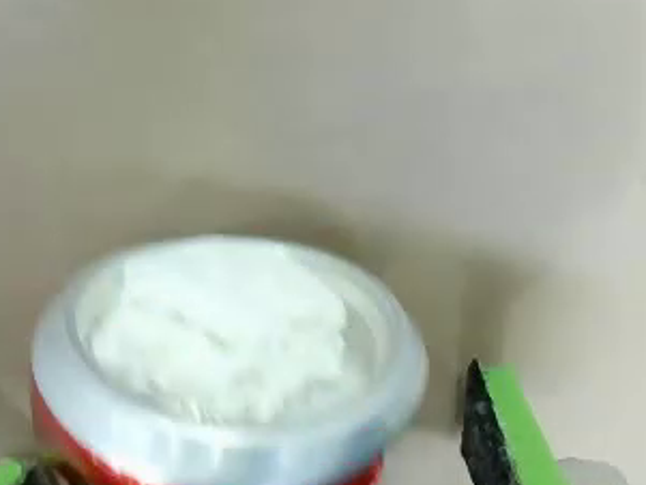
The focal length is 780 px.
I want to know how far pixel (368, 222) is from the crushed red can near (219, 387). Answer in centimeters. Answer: approximately 4.0 centimeters
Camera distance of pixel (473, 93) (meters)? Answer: approximately 0.121 meters
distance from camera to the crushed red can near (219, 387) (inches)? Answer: approximately 3.9 inches
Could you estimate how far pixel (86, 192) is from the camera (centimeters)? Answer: approximately 10.9 centimeters
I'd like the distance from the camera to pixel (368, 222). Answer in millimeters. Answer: approximately 126 millimeters
